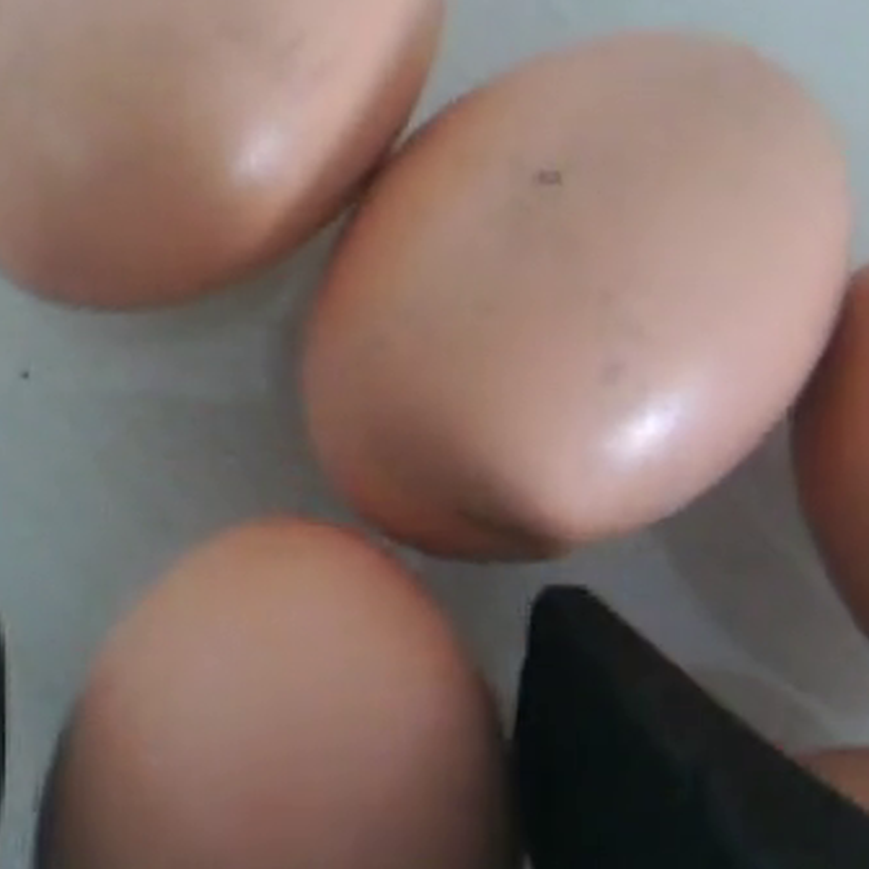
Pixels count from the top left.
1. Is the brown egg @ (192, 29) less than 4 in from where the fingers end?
yes
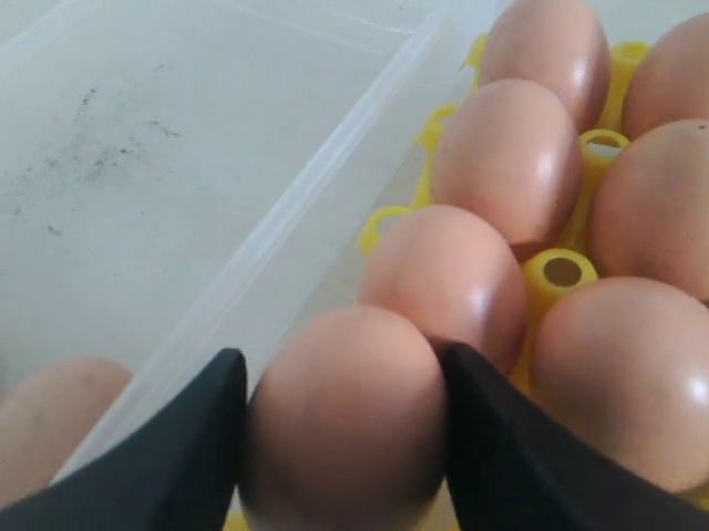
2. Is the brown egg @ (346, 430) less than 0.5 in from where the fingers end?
no
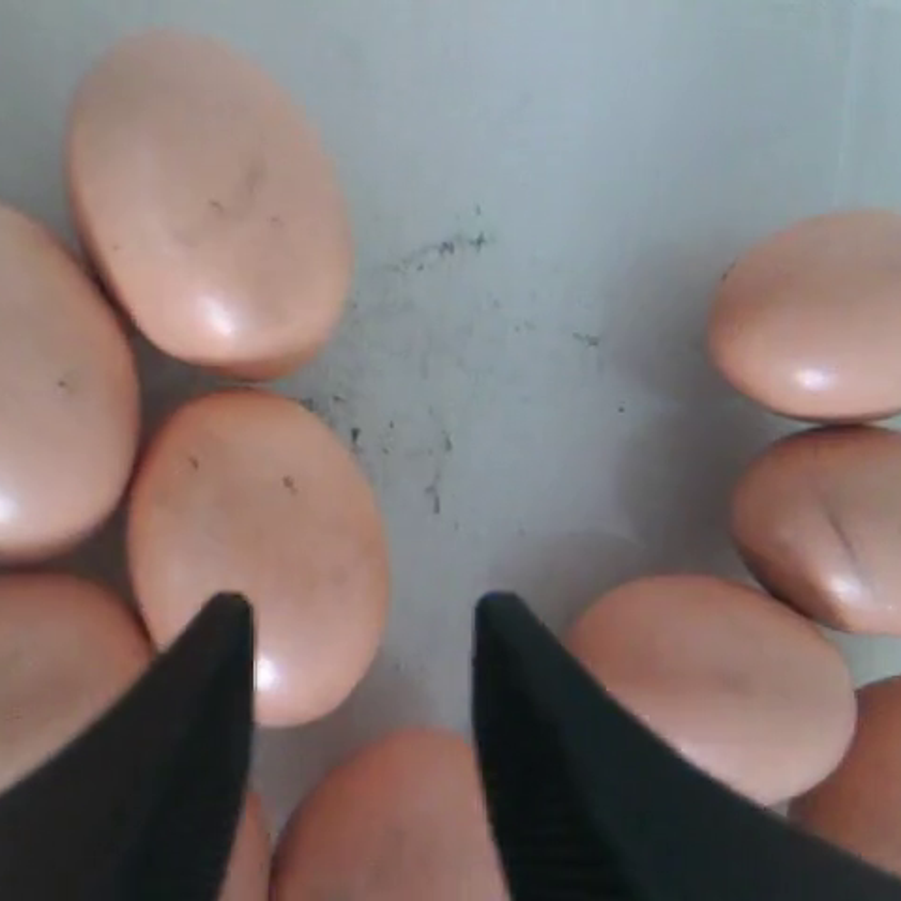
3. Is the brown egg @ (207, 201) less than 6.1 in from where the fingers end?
yes
